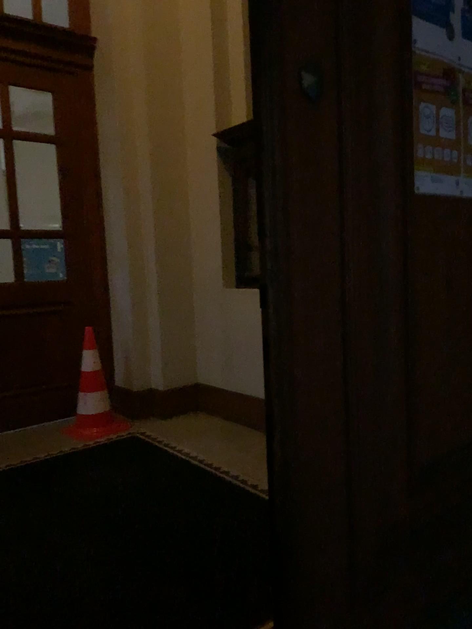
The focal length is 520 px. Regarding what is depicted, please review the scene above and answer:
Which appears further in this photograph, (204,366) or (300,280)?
(204,366)

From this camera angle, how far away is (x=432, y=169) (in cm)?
116

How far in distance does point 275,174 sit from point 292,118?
0.12 meters

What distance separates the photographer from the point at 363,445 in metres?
1.05

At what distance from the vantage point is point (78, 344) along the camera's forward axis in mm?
3969

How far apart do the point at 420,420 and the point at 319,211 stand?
558 millimetres

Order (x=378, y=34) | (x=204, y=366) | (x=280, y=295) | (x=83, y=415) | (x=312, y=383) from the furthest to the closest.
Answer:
(x=204, y=366)
(x=83, y=415)
(x=378, y=34)
(x=312, y=383)
(x=280, y=295)

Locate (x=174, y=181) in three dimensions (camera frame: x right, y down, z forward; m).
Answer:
(-0.45, -0.95, 3.91)

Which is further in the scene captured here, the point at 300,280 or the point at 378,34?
the point at 378,34

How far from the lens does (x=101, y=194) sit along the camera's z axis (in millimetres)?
4047

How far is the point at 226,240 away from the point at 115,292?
963 millimetres

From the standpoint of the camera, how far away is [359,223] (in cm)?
101

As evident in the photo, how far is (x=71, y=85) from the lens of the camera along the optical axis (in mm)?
3920

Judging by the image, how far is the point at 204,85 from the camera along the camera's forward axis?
378cm

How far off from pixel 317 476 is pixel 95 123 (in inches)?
146

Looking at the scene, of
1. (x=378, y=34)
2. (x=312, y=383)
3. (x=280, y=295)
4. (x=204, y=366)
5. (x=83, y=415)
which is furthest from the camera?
(x=204, y=366)

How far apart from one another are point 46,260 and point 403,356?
3.31 m

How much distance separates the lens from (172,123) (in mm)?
3873

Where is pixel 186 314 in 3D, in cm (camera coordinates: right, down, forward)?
(-37, 5, 402)

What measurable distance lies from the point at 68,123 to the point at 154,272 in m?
1.31

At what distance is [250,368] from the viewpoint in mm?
3594

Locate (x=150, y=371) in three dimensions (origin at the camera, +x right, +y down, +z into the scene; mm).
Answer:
(-652, 486, 3988)
